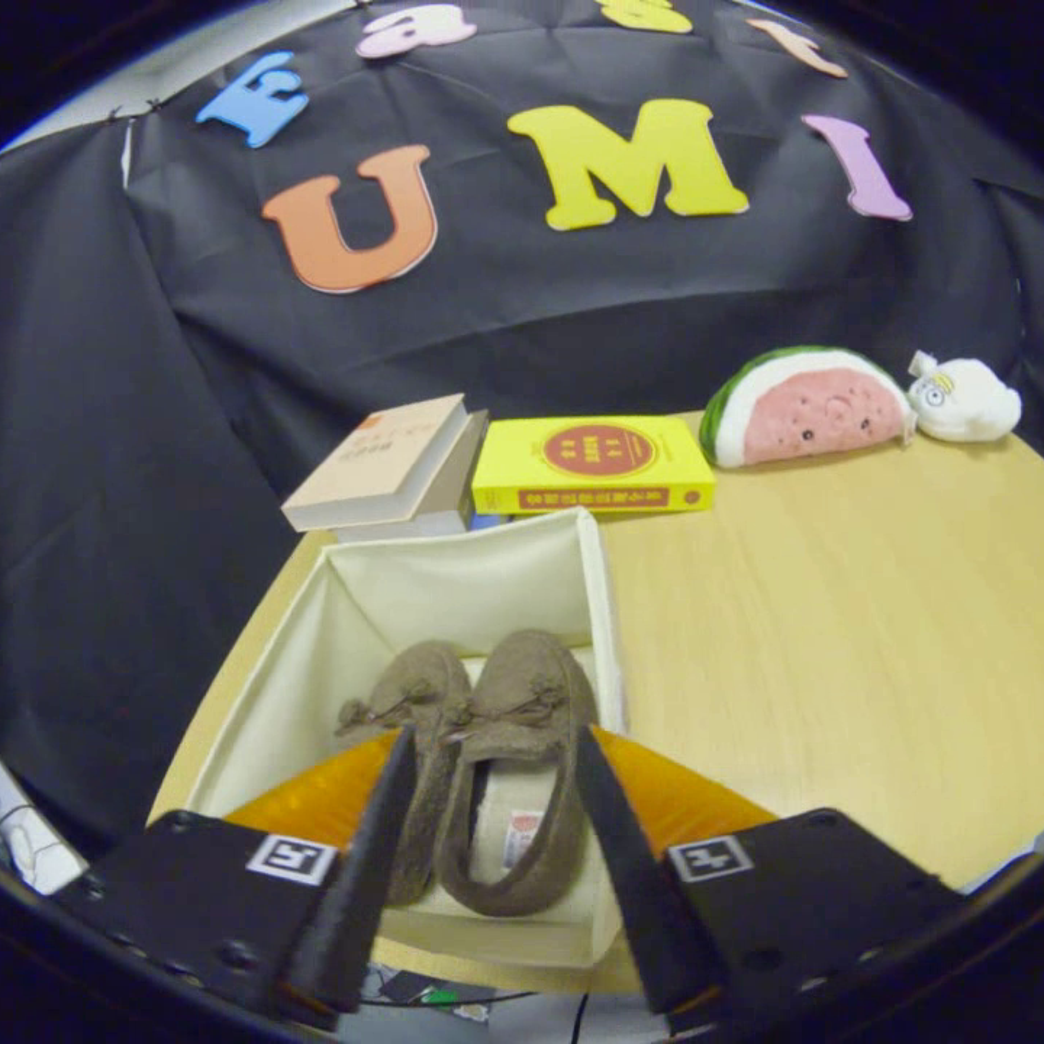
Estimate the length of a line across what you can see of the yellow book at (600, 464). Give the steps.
Real size ≈ 27.3 cm
Edges: (475, 467), (704, 462)
Size in the image = √((704 - 475)² + (467 - 462)²) = 229 px
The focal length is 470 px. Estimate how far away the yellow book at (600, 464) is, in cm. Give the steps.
Distance from the camera = focal length × real size / size in the image = 470 × 27.3 / 229 = 56.0 cm
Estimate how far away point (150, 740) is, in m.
0.64
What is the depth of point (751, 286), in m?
0.63
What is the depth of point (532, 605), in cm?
32.0
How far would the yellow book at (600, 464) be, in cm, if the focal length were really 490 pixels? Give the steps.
Distance from the camera = focal length × real size / size in the image = 490 × 27.3 / 229 = 58.4 cm
